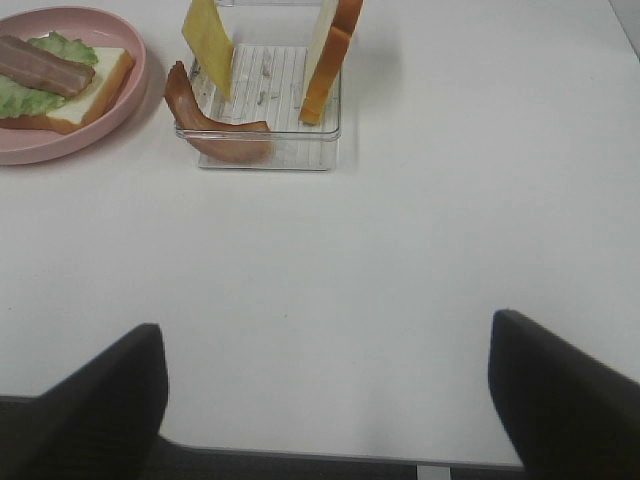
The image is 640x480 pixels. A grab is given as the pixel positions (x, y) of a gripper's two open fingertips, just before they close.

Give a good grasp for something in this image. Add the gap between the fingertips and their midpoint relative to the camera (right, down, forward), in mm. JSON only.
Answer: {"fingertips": [[227, 120], [262, 174]], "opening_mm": 71, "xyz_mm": [-64, -63, 419]}

